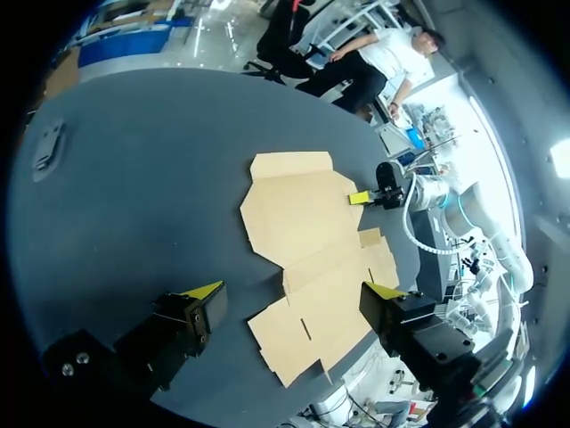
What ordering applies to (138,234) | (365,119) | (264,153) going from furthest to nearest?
(365,119), (264,153), (138,234)

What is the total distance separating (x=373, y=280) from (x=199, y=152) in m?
0.44

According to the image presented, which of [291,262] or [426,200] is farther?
[426,200]

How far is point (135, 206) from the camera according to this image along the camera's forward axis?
168 mm

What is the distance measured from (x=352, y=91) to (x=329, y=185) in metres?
1.10

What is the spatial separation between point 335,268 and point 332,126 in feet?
1.30

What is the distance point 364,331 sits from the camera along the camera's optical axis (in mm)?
344

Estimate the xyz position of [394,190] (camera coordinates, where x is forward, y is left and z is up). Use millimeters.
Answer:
(364, -221, 66)

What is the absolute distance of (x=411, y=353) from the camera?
49mm

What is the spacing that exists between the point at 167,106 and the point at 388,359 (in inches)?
104.28

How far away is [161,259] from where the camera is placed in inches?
6.90

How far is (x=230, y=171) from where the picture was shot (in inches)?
10.29

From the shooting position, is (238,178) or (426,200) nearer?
(238,178)

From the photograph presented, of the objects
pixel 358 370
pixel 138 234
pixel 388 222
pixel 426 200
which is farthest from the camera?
pixel 358 370

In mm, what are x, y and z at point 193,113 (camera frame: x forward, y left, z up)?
(242, 166, 178)

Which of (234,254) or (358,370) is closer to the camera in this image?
(234,254)

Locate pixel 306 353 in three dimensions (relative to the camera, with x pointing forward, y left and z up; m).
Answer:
(0.250, -0.021, -0.217)

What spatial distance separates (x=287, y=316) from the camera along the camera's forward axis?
252 millimetres

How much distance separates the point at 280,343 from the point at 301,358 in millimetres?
54

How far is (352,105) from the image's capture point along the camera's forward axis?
1.07 metres

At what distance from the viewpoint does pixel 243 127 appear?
29.7 centimetres

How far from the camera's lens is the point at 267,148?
31.7 centimetres

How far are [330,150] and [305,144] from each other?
3.31 inches
